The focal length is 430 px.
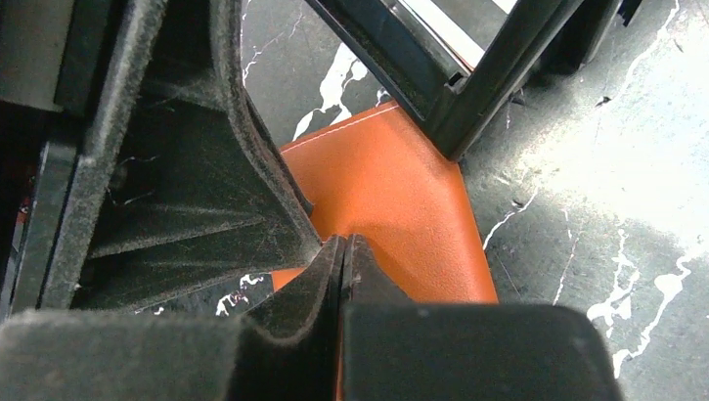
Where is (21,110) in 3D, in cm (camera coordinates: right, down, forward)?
(-5.4, -1.5, 7.0)

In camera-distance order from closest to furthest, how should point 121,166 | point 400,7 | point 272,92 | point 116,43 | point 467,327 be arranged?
point 467,327, point 116,43, point 121,166, point 400,7, point 272,92

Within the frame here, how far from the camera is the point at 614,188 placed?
14.0 centimetres

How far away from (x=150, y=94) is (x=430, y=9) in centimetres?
9.5

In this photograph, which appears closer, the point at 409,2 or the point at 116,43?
the point at 116,43

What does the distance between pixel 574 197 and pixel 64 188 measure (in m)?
0.145

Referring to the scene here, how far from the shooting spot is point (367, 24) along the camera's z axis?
0.137 metres

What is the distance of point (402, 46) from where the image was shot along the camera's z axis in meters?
0.127

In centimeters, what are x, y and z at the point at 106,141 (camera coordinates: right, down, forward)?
(-4.2, -1.0, 7.2)

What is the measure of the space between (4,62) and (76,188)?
0.073 feet

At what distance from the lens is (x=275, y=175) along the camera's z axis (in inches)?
4.24

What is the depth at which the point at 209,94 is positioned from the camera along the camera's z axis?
0.080 meters

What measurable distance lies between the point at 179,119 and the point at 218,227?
0.033 metres

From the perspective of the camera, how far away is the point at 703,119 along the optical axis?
0.131 m

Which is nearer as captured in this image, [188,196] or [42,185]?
[42,185]

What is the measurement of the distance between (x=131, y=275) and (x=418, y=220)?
8.9 centimetres

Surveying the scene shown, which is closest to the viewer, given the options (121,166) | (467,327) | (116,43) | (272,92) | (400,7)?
(467,327)

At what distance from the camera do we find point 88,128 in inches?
2.91

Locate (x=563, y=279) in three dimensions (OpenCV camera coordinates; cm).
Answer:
(7.3, 2.7, 14.5)

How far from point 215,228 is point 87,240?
0.105ft

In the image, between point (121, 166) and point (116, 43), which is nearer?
point (116, 43)

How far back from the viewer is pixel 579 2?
78mm

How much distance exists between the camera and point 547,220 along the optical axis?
0.147 meters
